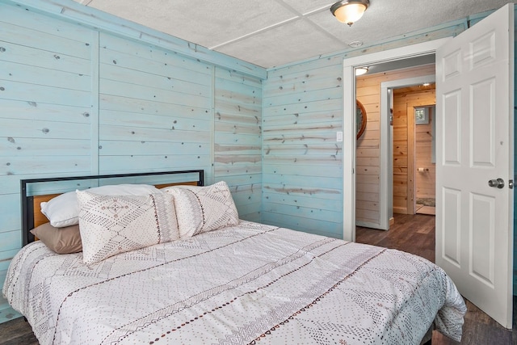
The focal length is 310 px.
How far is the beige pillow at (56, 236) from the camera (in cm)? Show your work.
Endpoints: (31, 233), (80, 236)
Physical size ≈ 30.4 cm
Apparent size = √((80 − 31)² + (236 − 233)²) = 49 px
Distance from the camera = focal length × physical size ÷ apparent size = 310 × 30.4 ÷ 49 = 192.3 cm
